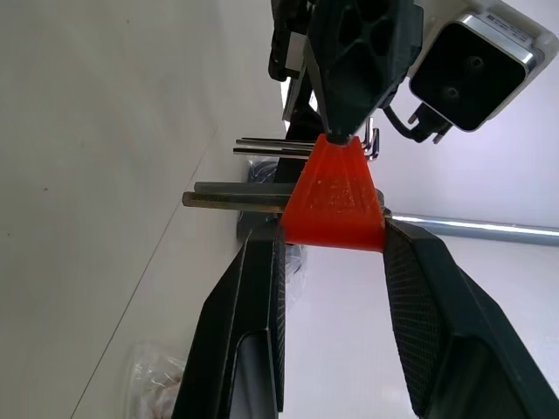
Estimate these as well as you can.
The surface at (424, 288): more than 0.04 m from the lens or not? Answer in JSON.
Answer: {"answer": true}
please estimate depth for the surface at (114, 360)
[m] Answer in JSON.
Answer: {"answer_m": 0.260}
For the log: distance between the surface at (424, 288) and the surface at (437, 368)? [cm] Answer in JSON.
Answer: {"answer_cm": 1.4}
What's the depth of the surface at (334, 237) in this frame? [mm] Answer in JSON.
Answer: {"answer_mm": 92}
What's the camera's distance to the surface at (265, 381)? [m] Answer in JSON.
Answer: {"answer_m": 0.062}
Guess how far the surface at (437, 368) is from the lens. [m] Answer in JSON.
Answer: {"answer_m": 0.060}
